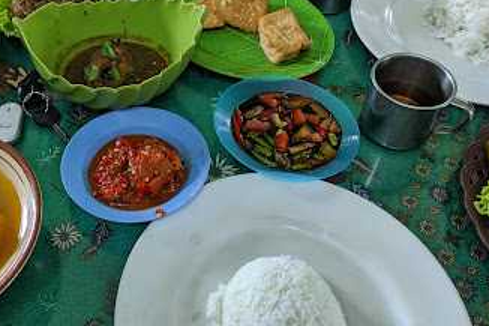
> The green bowl of stir-fried vegetables located at <111, 45> is how far from the blue plastic bowl located at <134, 126>, in centimetres? Leave out the unit.
9.5
> How much distance separates the camera from the small metal cup located at <408, 101>, in centimetres? Leave out the unit.
63.7
> what is distance of the green leaf-shaped plastic plate located at <243, 44> to the camera
Use centimetres. Leave out the unit.
71.4
